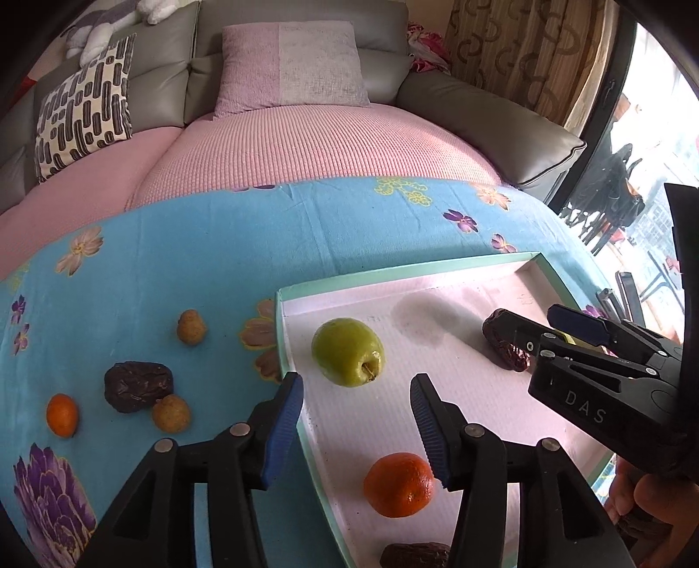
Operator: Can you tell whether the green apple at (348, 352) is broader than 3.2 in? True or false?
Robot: False.
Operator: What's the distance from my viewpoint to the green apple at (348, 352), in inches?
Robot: Approximately 5.4 in.
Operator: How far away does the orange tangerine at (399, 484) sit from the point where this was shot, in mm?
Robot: Approximately 109 mm.
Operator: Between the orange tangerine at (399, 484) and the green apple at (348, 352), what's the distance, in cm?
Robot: Approximately 7.3 cm.
